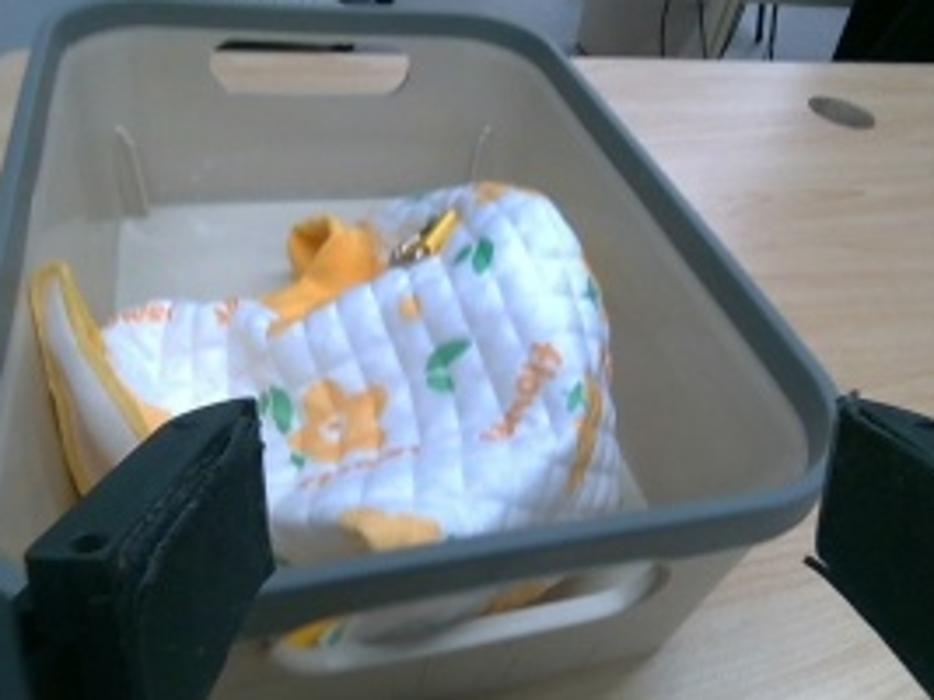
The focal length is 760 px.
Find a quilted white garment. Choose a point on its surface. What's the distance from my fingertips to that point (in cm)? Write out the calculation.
Where the fingertips would meet: at (530, 449), depth ≈ 11.4 cm
Quilted white garment: at (432, 383), depth ≈ 19.7 cm
Ahead = object depth − fingertip depth = 19.7 − 11.4 = 8.3 cm
Right of the fingertips ≈ -1.8 cm
Down from the fingertips ≈ -1.2 cm
Straight-line distance = √(ahead² + right² + down²) = √(8.3² + (-1.8)² + (-1.2)²) = 8.6 cm
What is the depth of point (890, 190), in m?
0.466
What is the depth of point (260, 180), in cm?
34.9
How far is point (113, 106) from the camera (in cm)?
30.2
